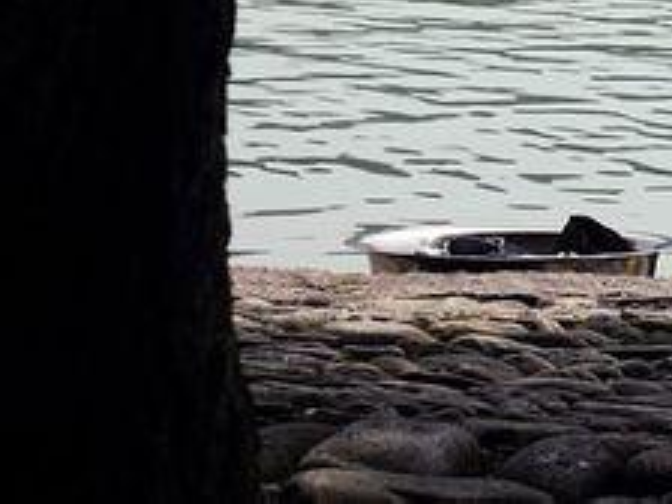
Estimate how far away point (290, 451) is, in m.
15.145
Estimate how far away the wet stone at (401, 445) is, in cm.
1484.4
